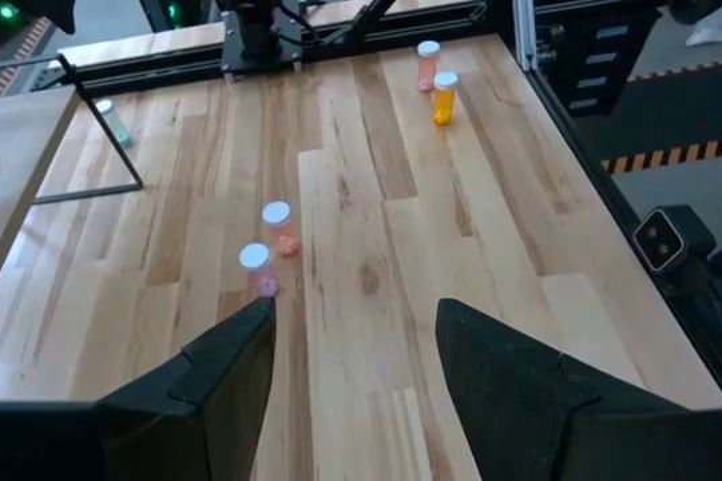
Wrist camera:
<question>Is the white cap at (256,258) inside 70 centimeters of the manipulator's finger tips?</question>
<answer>yes</answer>
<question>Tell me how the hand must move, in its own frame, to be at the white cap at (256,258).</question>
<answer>7.2 centimeters left / 8.6 centimeters down / 25.7 centimeters forward</answer>
